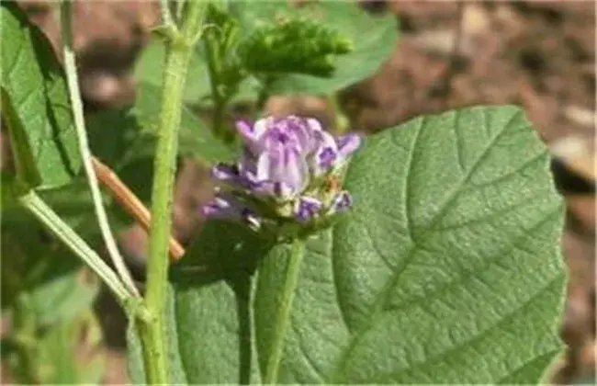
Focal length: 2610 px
Taking depth into account, what's the distance between the green stem at [284, 311] and the dry stick at [131, 203] in m? Tell me briefly.
=> roughly 0.032m
Estimate the dry stick at [131, 203]'s real width, not how big it looks in the image. Answer in m. Answer in a sentence.
=> I'd put it at 0.002m.
What is the maximum extent of the flower cluster in m? Tell me briefly.
=> 0.019m or so.
How far is the large green leaf at [401, 269] away from the leaf midrib at [415, 246] in m? Tell me briefly.
=> 0.003m or so.
please estimate depth for the flower cluster
Answer in m. Answer in a sentence.
=> I'd say 0.296m.
